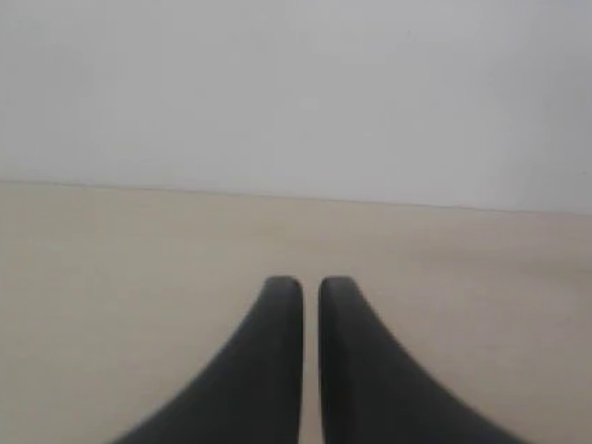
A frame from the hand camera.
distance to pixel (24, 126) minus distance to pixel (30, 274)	12.2 centimetres
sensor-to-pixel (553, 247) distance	58.5 centimetres
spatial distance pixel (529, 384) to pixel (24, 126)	49.6 centimetres
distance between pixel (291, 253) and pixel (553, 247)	22.4 centimetres
